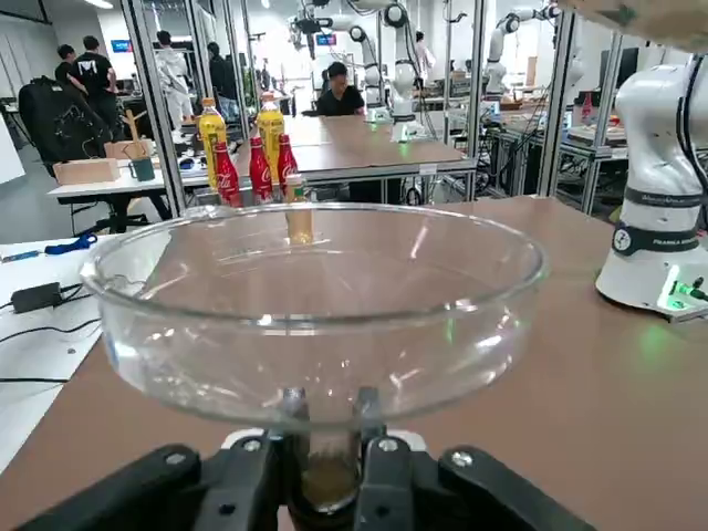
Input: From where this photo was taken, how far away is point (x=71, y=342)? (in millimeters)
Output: 762
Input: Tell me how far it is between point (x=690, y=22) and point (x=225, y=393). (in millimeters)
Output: 375
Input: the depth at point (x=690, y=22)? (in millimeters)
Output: 288
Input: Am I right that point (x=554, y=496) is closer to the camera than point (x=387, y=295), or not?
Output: no
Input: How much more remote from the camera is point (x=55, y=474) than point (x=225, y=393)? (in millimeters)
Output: 412
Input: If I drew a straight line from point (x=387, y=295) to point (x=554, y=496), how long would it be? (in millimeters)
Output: 397
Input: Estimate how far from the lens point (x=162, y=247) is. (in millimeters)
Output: 157
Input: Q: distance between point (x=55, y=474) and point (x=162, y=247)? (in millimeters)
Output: 516
